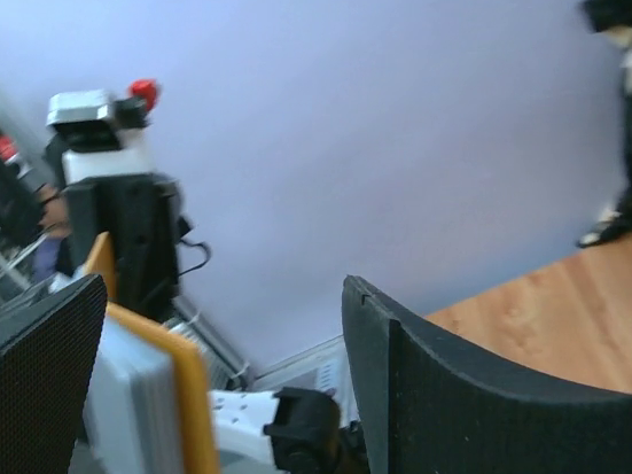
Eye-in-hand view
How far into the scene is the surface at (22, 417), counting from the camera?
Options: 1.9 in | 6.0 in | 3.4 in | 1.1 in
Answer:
3.4 in
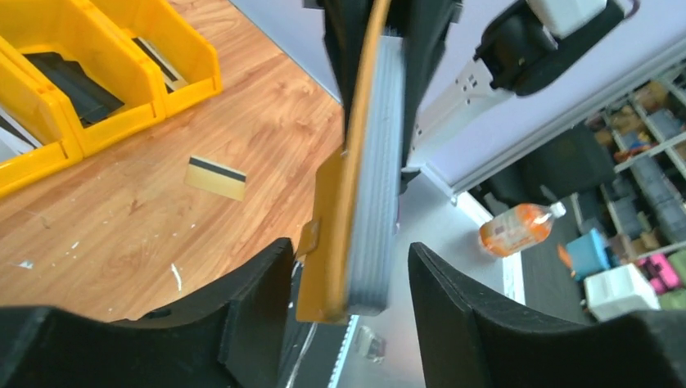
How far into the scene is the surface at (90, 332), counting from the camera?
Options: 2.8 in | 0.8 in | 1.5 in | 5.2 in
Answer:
1.5 in
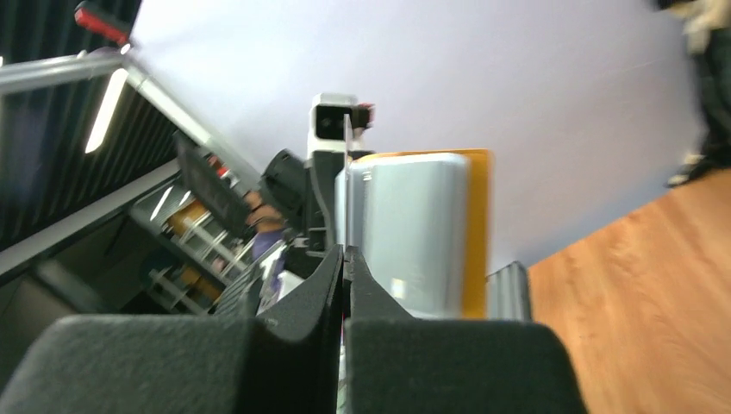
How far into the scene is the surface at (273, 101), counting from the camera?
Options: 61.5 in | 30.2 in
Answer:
30.2 in
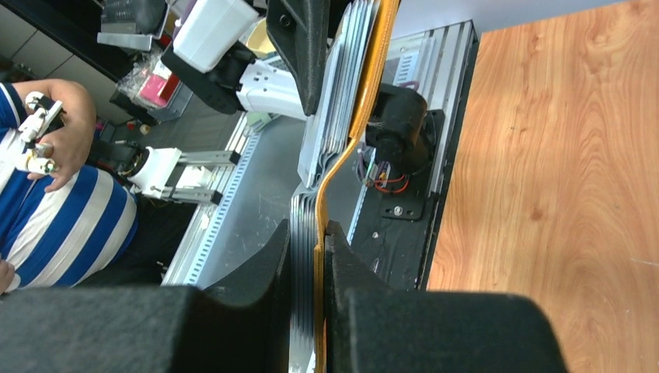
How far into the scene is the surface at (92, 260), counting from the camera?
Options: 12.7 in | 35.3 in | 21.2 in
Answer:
35.3 in
